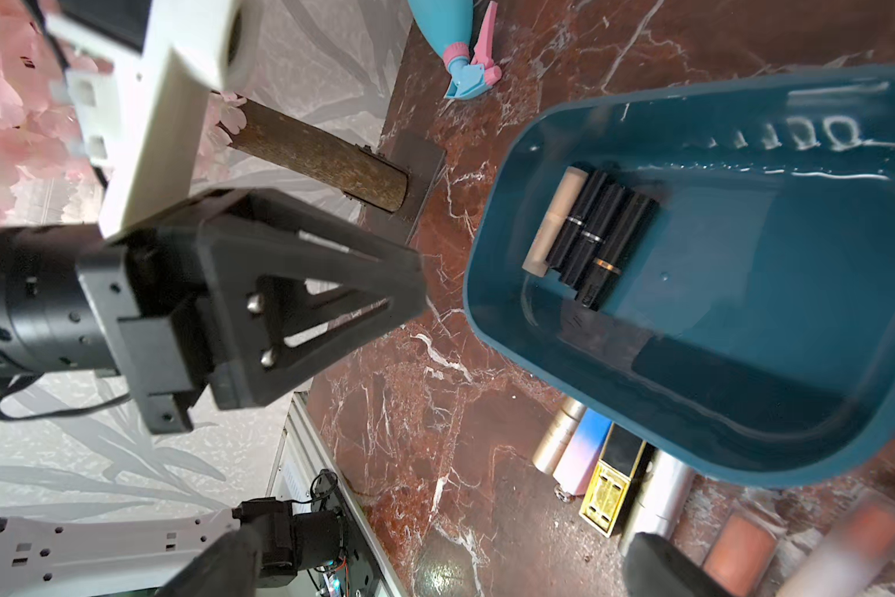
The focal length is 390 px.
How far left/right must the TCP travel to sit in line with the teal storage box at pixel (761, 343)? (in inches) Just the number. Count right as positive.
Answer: 7.0
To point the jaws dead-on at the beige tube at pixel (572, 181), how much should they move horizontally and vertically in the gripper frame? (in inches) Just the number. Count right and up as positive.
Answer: 4.1, 1.8
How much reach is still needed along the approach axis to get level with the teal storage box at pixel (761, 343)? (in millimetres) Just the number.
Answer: 127
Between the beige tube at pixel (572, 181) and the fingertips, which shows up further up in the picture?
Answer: the beige tube at pixel (572, 181)
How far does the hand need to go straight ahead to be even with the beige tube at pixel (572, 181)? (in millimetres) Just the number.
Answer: 260
